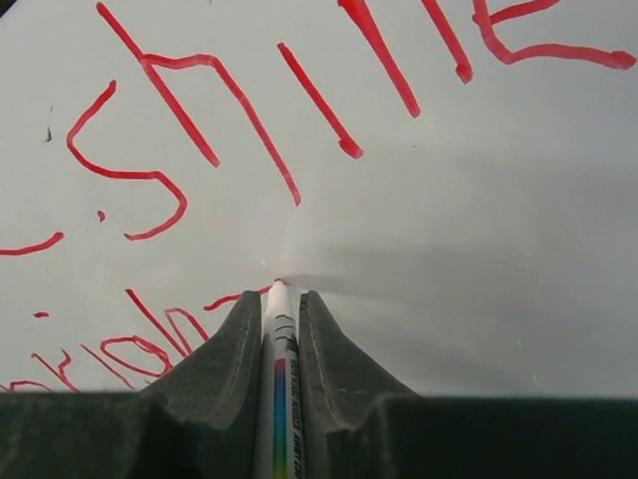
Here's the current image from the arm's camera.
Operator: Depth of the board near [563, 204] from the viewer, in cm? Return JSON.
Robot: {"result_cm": 16.3}
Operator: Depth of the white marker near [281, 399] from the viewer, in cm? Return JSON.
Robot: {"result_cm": 10.1}
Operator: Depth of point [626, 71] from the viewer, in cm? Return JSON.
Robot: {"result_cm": 13.6}
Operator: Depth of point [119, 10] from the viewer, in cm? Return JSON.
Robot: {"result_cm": 14.0}
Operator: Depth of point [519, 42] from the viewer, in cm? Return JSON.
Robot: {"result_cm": 13.4}
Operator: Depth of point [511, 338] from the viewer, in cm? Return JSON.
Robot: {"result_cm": 20.4}
